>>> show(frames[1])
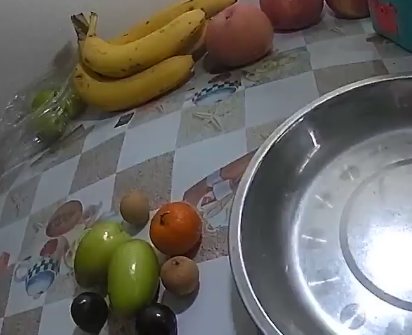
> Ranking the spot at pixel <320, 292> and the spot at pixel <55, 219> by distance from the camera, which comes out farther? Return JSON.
{"value": "spot at pixel <55, 219>"}
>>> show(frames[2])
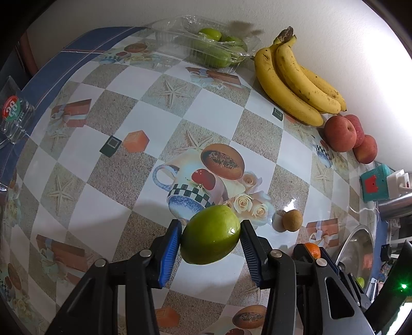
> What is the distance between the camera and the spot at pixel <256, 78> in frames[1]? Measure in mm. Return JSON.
{"value_mm": 389}
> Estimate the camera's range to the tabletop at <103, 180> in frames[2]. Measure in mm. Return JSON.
{"value_mm": 146}
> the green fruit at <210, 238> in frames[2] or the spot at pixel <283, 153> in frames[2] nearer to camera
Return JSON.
{"value": "green fruit at <210, 238> in frames[2]"}
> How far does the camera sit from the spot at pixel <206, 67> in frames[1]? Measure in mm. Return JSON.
{"value_mm": 461}
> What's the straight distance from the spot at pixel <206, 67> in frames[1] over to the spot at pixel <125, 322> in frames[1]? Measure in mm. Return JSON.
{"value_mm": 307}
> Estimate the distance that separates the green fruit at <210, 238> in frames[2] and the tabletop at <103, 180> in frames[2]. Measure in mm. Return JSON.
{"value_mm": 132}
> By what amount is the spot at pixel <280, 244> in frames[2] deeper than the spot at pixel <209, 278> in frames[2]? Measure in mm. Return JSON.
{"value_mm": 27}
